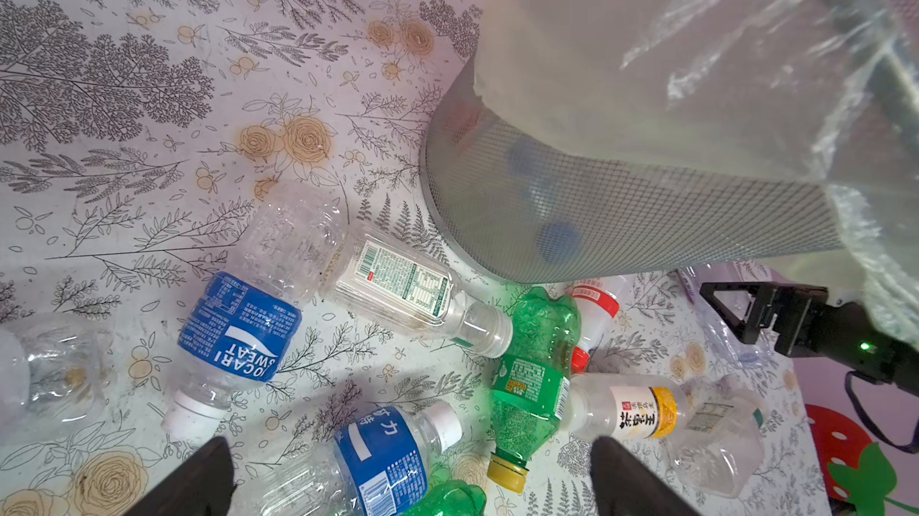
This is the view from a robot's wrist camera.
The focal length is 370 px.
Prompt: If the blue-labelled bottle @ (245,318) is towed to the right on screen, is it being pulled toward the green bottle @ (530,384)?
[A] no
[B] yes
Response: B

Prompt: In the picture, if the green bottle @ (530,384) slid a little to the right, would the sideways gap between the green bottle @ (530,384) and the blue-labelled bottle @ (245,318) widen?
[A] yes
[B] no
Response: A

